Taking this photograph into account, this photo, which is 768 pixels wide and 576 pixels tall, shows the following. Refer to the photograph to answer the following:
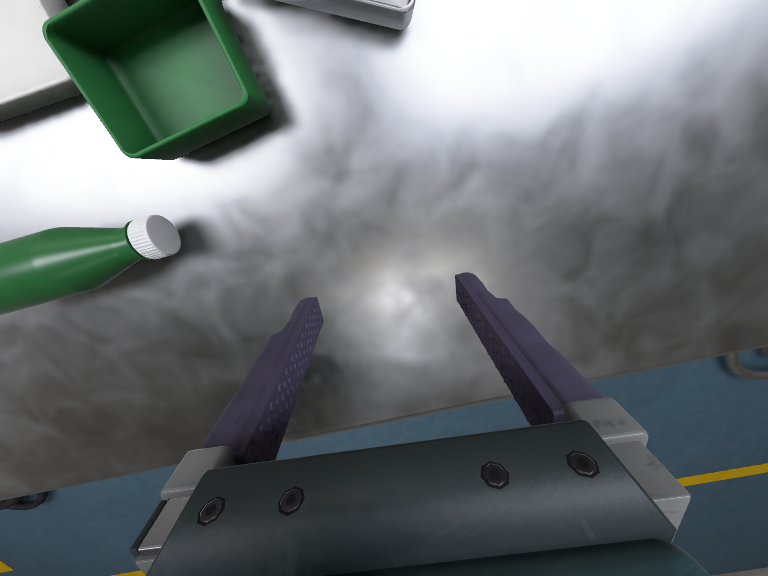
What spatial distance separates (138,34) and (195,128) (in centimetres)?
8.7

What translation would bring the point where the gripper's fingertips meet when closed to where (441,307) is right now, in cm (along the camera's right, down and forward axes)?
(5.8, 1.4, 12.7)

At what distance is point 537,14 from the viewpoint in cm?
20.5

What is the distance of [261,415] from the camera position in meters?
0.09

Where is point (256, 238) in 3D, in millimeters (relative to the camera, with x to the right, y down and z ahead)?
(-119, -46, 264)

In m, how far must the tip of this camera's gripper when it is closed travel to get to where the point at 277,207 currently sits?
0.15

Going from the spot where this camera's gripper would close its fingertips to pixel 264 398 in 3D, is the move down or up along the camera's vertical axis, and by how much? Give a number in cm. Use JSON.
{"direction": "down", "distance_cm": 3.0}

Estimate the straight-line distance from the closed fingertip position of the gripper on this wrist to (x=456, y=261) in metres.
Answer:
0.13

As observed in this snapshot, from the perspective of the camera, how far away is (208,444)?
0.260 feet

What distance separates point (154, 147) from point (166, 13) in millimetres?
93

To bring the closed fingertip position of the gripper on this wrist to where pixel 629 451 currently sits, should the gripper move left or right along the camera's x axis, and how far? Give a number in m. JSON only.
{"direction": "right", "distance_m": 0.050}

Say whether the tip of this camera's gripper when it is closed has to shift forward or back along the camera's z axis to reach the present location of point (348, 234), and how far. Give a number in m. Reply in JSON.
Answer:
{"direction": "forward", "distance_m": 0.096}

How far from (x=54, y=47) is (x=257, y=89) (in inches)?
4.52

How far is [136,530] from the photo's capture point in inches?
75.09

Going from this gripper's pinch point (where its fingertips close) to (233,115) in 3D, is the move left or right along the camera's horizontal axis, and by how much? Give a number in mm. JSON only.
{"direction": "left", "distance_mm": 106}

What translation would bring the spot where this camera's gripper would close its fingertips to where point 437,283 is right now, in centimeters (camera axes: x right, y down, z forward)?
(5.2, -1.1, 11.7)

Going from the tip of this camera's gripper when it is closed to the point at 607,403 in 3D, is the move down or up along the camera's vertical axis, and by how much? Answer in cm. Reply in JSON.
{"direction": "down", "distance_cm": 2.2}

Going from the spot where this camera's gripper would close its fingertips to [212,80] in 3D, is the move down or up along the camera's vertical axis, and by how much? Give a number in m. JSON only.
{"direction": "up", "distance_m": 0.163}

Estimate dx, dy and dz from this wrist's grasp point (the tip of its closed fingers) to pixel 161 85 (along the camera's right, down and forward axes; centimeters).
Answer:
(-17.1, -16.0, 4.7)

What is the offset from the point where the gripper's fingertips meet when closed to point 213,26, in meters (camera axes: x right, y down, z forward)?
(-0.105, -0.164, 0.003)
